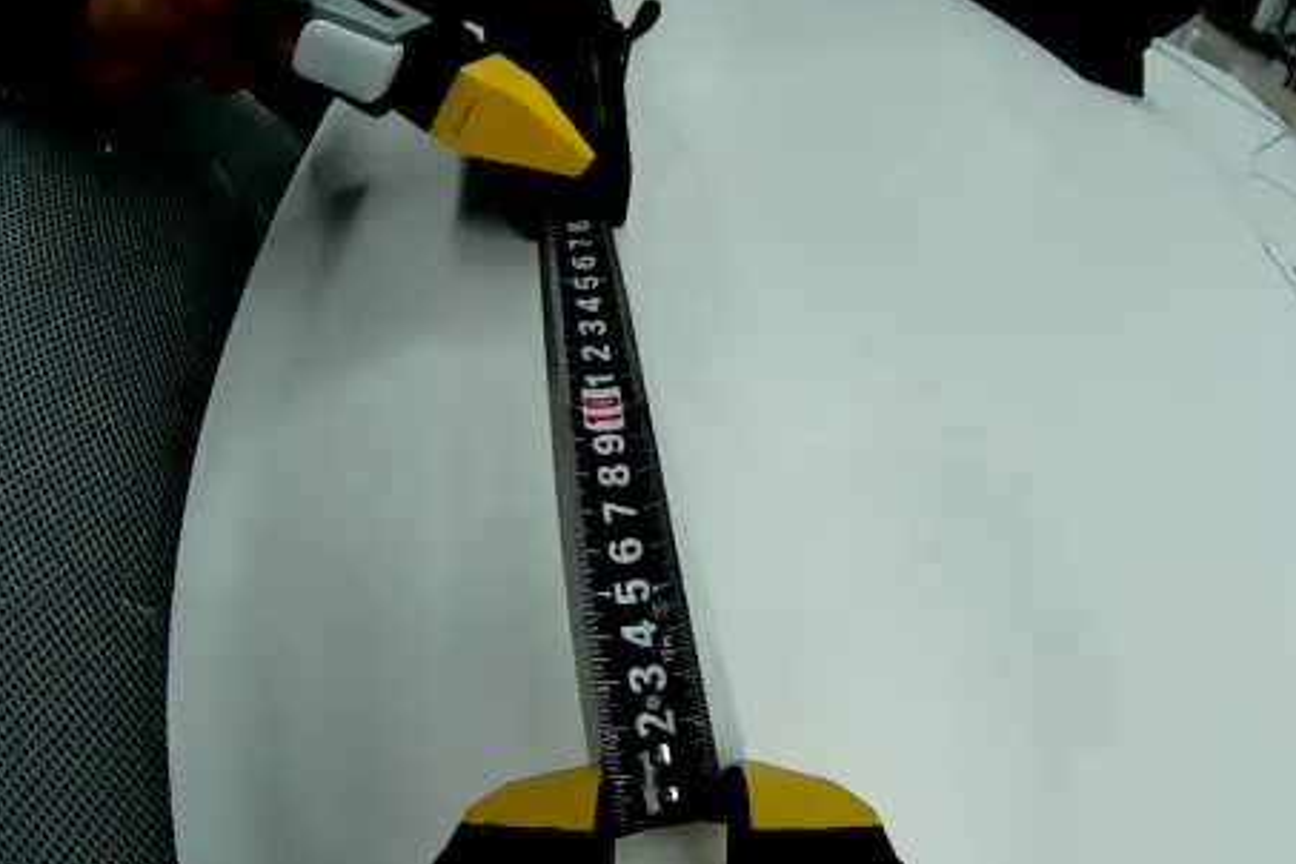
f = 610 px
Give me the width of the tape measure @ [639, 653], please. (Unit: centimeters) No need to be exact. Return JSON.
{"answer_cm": 2}
